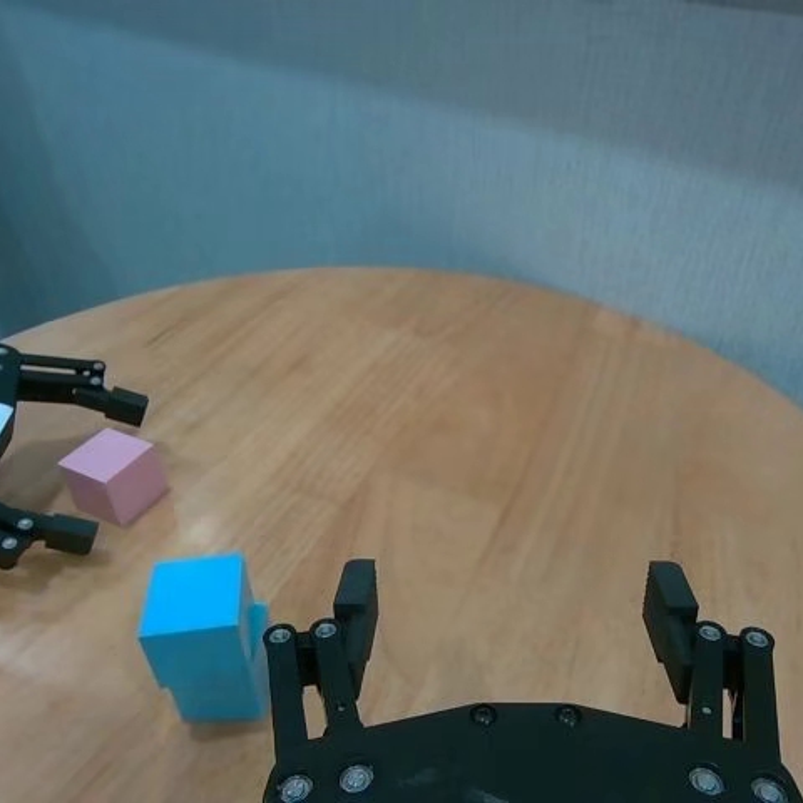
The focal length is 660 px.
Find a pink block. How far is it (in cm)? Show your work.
Position in the image: (112, 472)
Endpoints: (75, 505), (154, 448)
Apparent size = sqrt((154 - 75)^2 + (505 - 448)^2) = 97 px
True size: about 4.8 cm
Distance from the camera = focal length * true size / apparent size = 660 * 4.8 / 97 = 32.7 cm
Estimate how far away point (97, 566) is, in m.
0.30
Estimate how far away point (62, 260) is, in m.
1.07
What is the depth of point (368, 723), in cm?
24.7
